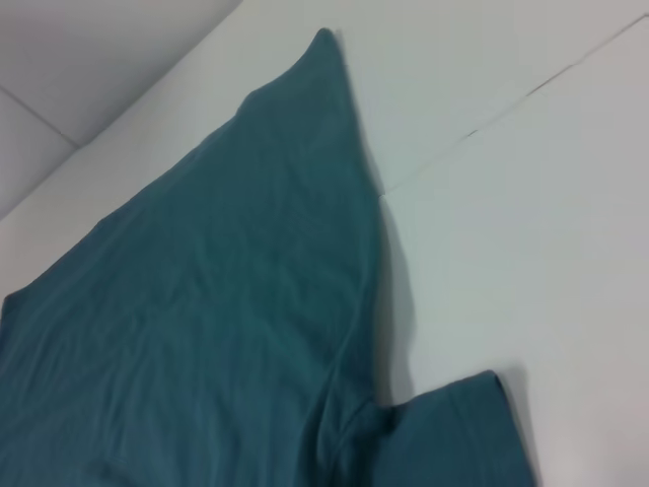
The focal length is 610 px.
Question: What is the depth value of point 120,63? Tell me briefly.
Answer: Somewhere near 926 millimetres.

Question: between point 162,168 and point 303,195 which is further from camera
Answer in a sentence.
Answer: Point 162,168 is further away.

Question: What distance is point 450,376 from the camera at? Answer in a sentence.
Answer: I'd say 299 millimetres.

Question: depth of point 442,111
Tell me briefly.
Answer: Estimated at 421 millimetres.

